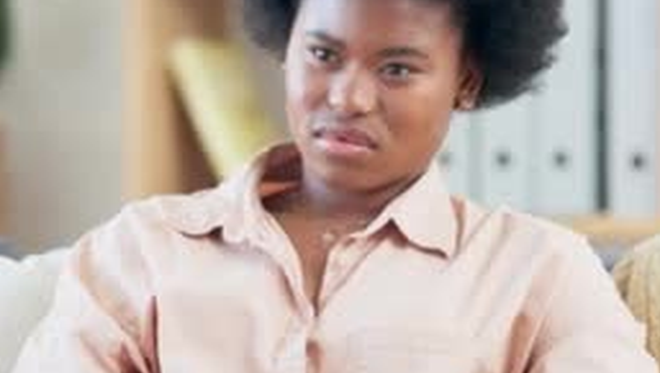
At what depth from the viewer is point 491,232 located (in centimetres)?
355

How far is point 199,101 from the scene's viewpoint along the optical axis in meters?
6.15

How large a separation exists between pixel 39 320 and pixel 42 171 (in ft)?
10.7

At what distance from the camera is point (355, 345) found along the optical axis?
136 inches

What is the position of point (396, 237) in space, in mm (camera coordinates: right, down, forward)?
(53, 40, 3543)

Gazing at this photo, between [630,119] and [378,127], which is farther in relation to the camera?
[630,119]

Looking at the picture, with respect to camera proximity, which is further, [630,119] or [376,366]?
[630,119]

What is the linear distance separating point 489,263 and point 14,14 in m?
3.59

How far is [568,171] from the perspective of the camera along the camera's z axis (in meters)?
5.91

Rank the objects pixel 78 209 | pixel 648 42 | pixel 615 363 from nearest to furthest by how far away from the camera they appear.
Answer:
pixel 615 363, pixel 648 42, pixel 78 209

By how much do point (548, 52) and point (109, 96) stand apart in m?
3.27

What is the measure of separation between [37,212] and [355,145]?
3.59 m

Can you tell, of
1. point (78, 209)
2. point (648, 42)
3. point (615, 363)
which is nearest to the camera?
point (615, 363)

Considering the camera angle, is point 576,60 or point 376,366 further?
point 576,60

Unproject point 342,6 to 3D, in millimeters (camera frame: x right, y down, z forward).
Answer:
(10, -141, 3524)

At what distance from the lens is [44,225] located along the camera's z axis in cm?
707

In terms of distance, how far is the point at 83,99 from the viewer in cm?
699

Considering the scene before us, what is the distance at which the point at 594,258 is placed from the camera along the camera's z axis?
354 centimetres

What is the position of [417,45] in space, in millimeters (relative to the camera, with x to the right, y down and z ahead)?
(68, -110, 3522)

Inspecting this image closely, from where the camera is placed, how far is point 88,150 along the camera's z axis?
700 centimetres

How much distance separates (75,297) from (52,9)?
11.4 feet

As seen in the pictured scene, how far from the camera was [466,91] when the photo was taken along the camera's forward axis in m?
3.70

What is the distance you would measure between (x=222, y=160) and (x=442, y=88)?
250 cm
